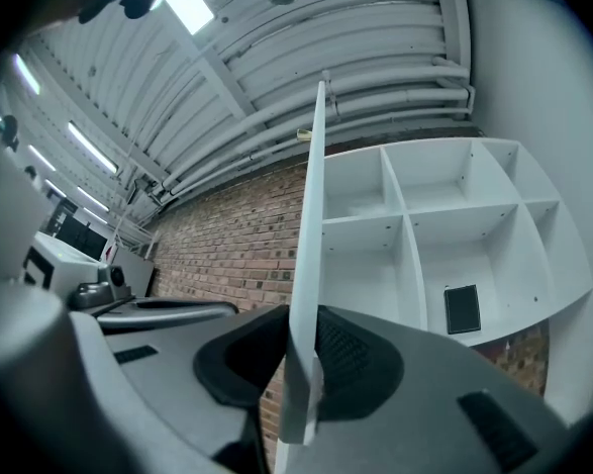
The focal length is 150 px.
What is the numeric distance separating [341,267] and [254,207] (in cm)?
82.2

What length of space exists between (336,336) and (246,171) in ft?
5.55

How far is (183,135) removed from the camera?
56.36 inches

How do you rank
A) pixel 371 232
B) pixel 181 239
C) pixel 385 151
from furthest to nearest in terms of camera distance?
pixel 181 239
pixel 385 151
pixel 371 232

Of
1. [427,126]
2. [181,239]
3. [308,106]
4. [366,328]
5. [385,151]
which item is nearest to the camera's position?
[366,328]

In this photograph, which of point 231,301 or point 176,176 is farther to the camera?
point 176,176

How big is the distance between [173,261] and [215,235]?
2.372 feet

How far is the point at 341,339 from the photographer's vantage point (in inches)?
2.88

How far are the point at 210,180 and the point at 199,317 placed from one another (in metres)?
2.11

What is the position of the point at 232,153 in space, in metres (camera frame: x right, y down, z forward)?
(-0.586, -0.758, 1.232)

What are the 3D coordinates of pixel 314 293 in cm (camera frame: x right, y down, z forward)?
(1.2, 3.8, 9.8)

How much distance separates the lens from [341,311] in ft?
0.29

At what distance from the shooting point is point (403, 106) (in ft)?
2.29

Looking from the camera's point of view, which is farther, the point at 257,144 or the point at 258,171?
the point at 258,171

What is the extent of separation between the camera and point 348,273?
546mm

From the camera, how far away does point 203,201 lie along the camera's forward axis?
166.1 centimetres

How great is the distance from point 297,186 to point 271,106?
61.2 cm

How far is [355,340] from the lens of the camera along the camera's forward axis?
6.3cm

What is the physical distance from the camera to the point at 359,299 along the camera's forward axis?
487 mm

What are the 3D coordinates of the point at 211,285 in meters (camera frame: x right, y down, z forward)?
(-0.580, 0.331, 0.951)

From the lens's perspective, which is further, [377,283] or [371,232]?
[377,283]

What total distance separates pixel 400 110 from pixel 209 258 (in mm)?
1766

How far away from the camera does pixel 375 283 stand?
486 millimetres
